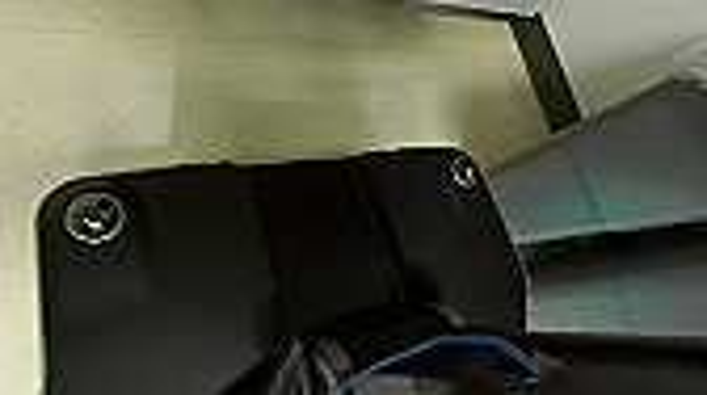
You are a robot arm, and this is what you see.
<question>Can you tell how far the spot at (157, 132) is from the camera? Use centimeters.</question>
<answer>~75.4 cm</answer>
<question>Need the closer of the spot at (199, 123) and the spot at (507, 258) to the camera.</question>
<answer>the spot at (507, 258)</answer>
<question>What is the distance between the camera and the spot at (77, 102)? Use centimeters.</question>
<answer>~70.7 cm</answer>
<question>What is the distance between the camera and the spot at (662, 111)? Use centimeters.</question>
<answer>~62.4 cm</answer>
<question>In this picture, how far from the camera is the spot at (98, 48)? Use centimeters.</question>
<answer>~75.2 cm</answer>
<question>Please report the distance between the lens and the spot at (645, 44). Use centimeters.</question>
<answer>~106.6 cm</answer>
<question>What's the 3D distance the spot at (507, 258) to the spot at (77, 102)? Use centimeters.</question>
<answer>~82.7 cm</answer>
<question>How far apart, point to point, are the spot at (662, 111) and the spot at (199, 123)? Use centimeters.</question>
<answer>~84.5 cm</answer>
